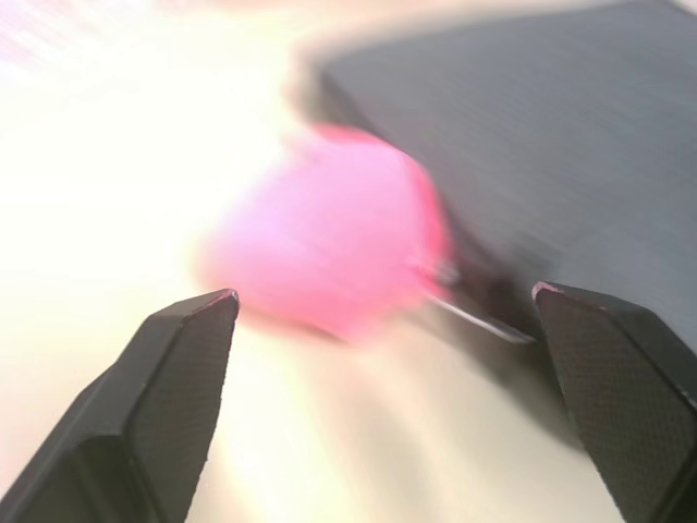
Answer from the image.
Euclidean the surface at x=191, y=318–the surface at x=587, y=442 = 7.7 cm
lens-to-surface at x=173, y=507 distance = 6.5 cm
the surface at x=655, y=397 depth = 6.2 cm
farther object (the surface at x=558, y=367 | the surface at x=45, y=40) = the surface at x=45, y=40
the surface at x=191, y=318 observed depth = 7.5 cm
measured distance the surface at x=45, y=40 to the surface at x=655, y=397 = 46.8 cm
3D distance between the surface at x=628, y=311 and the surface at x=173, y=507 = 8.2 cm
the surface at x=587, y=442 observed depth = 8.1 cm
